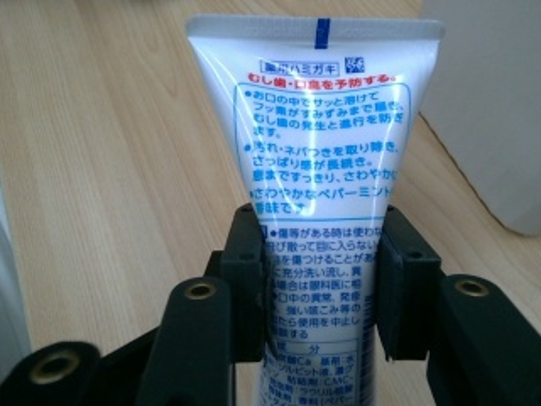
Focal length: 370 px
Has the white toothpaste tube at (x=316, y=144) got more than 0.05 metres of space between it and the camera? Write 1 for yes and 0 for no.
1
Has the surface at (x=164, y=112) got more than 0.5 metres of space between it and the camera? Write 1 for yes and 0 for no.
0
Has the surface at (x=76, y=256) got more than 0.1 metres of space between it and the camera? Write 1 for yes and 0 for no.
1
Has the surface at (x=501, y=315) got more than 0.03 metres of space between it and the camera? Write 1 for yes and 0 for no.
1
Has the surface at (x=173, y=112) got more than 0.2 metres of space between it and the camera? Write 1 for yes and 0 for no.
1
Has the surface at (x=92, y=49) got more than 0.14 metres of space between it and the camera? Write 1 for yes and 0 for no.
1
